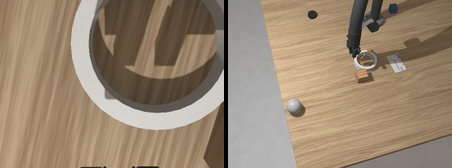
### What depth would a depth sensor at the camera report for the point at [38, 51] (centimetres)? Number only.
21.1

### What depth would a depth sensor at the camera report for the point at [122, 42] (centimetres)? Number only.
20.9

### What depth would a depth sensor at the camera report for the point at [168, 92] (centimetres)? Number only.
21.1

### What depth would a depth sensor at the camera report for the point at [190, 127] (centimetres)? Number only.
21.4

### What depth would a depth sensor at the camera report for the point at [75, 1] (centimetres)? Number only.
20.7

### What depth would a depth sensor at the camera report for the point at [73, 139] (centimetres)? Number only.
21.7

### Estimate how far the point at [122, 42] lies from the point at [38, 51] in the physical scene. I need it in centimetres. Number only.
5.2

